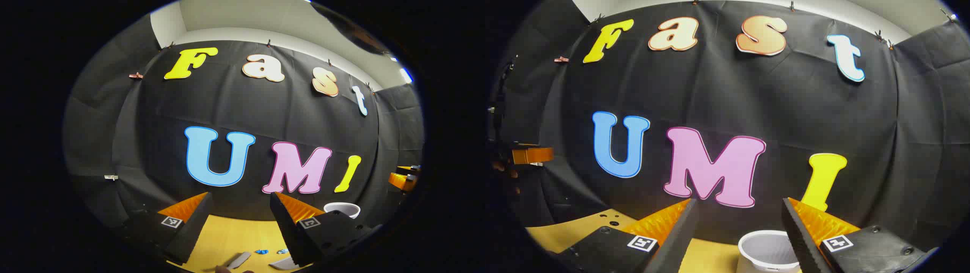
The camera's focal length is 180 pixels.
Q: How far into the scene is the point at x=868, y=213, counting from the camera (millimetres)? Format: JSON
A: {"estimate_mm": 538}
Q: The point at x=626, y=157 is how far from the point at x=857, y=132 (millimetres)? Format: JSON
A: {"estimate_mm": 884}
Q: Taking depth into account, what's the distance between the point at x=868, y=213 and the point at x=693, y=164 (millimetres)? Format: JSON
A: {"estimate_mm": 868}
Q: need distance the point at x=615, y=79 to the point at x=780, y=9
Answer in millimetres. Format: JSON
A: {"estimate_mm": 752}
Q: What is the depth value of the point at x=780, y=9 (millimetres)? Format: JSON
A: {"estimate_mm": 507}
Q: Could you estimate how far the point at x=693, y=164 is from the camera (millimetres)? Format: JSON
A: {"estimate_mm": 600}
